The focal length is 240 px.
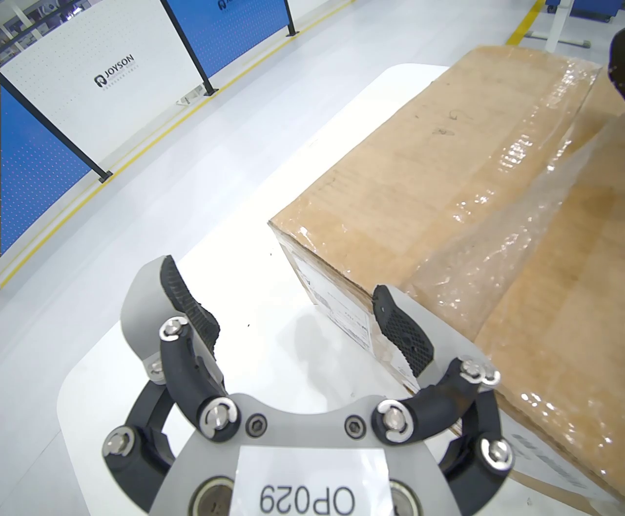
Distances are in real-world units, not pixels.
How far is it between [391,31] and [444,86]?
3.074 m

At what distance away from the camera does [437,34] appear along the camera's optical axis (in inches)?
77.82

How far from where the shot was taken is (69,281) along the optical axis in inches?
59.37

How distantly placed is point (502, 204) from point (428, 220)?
0.048m

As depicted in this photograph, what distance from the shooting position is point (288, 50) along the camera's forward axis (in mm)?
2578

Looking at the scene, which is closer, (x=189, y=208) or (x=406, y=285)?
(x=406, y=285)

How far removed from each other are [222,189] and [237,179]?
12.0 cm

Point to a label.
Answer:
(342, 308)

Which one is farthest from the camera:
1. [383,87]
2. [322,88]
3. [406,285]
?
[322,88]

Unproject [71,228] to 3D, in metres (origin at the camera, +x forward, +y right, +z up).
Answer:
(1.848, -1.936, 0.289)

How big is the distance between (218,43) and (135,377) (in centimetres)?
315.8

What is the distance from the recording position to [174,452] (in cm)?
25.2

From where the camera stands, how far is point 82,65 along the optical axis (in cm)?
163.9

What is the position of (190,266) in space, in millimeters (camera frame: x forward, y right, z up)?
(385, -186, -4)

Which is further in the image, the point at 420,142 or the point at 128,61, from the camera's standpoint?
the point at 128,61

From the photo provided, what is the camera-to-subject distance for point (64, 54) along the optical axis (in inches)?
60.02

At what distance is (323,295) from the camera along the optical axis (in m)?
0.207

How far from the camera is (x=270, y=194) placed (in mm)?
426
